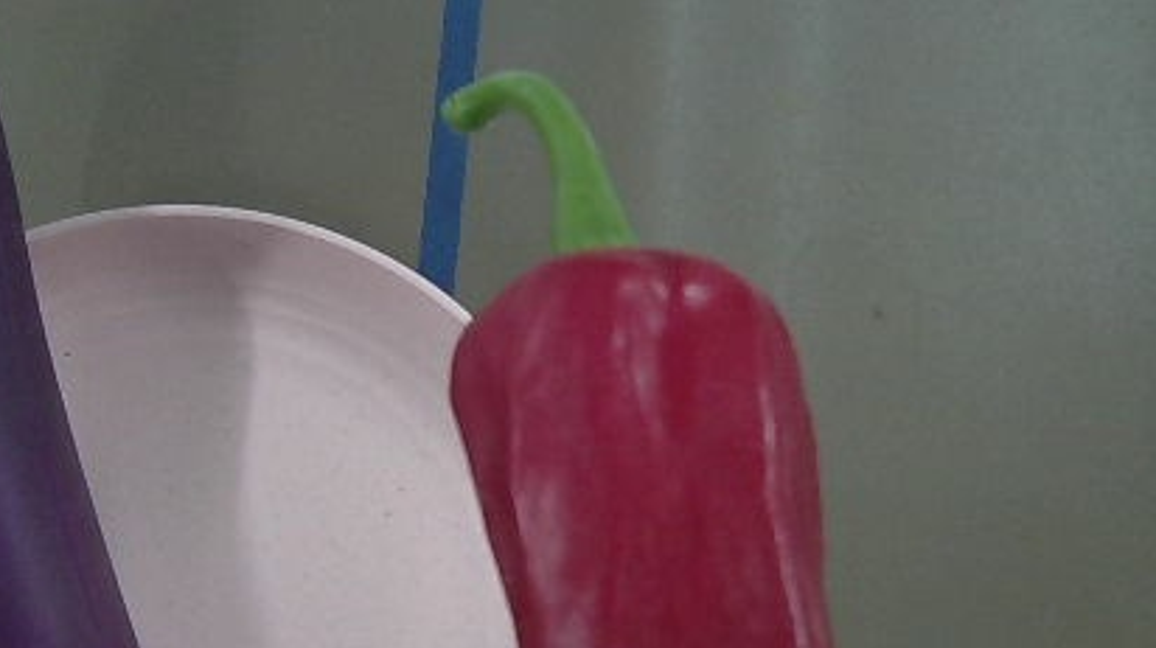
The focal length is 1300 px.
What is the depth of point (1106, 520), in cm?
35.5
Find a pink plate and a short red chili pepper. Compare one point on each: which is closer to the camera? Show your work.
Pink plate: at (253, 360), depth ≈ 33.2 cm
Short red chili pepper: at (629, 402), depth ≈ 12.1 cm
Comparison: 12.1 < 33.2
Answer: short red chili pepper
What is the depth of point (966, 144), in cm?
36.8
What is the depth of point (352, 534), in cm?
32.7
